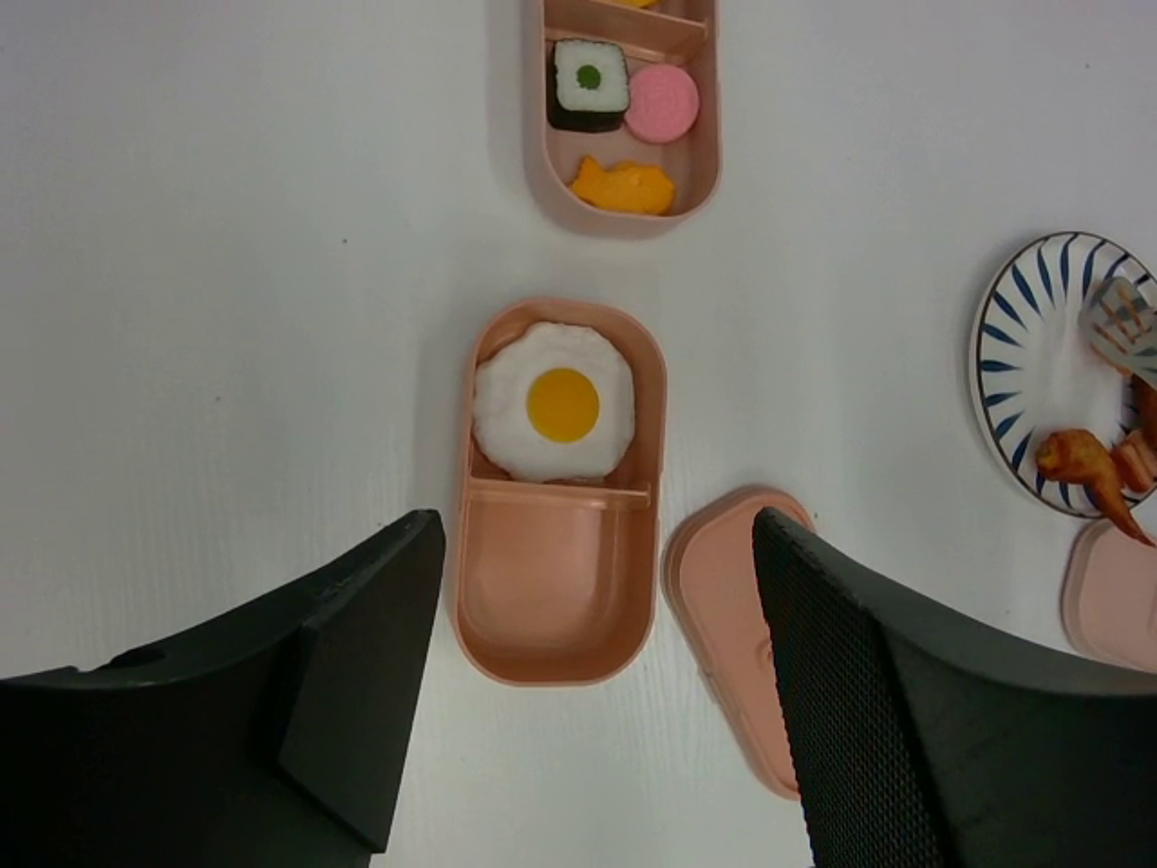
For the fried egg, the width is 0.09m.
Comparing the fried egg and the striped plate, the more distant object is the striped plate.
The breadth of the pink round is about 0.04m.
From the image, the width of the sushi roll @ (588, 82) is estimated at 0.04m.
